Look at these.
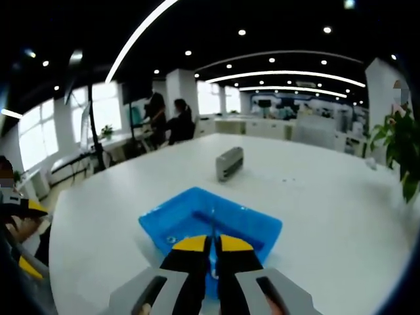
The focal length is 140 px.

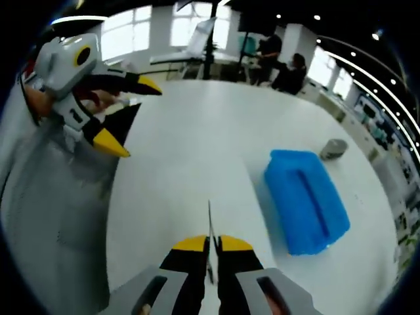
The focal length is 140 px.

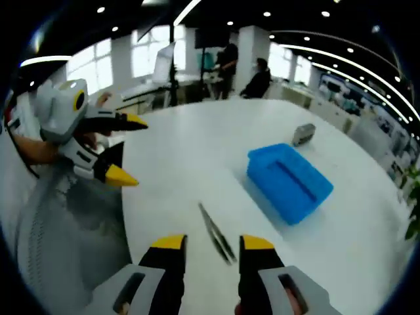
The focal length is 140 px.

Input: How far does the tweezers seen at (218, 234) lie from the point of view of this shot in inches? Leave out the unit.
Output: 7.9
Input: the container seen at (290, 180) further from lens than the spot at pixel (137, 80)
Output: No.
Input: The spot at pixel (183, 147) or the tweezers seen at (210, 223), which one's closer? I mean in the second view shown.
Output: tweezers seen at (210, 223)
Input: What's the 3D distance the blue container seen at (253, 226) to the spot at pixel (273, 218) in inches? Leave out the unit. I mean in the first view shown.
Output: 1.4
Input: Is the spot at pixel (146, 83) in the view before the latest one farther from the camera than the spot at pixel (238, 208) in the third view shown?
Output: No.
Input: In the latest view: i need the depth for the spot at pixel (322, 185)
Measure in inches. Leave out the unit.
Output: 8.8
